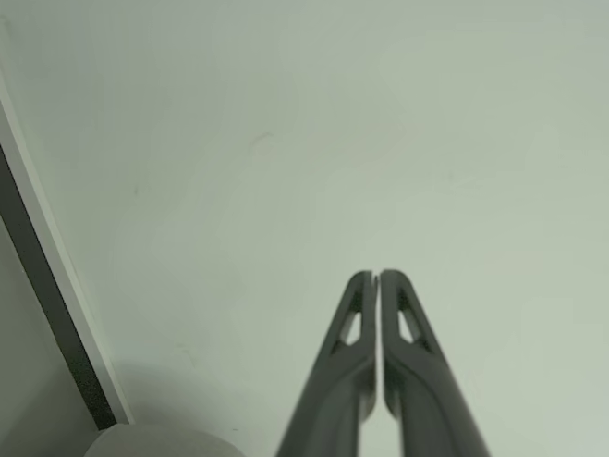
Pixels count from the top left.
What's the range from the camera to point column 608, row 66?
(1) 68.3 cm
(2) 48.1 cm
(2) 48.1 cm
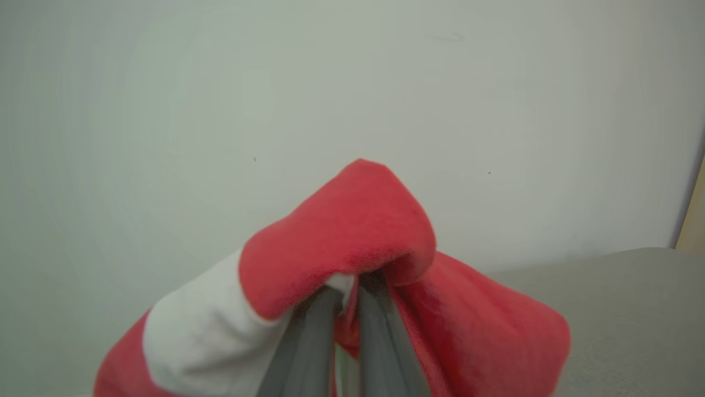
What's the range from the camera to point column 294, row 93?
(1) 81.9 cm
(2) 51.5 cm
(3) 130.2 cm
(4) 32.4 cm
(2) 51.5 cm
